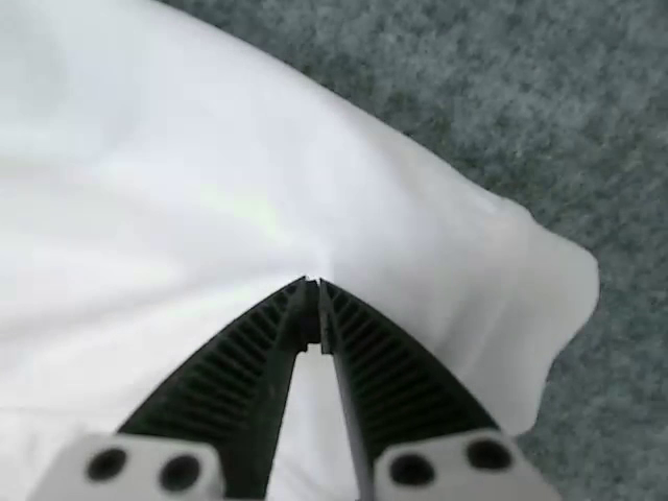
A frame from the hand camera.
Q1. Pixel [659, 218] — depth, in cm?
A1. 13.1

Q2. What's the range from the camera to pixel [626, 229], in cm?
A2. 13.2

Q3. If I'm looking through this camera, how far away is pixel [462, 60], in cm?
A3. 11.5

Q4. I want to know how far pixel [217, 88] is from pixel [659, 218]. (Unit: cm)
A4. 12.4

Q5. Please tell me whether pixel [618, 363] or pixel [217, 88] is farther from the camera.
A5. pixel [618, 363]

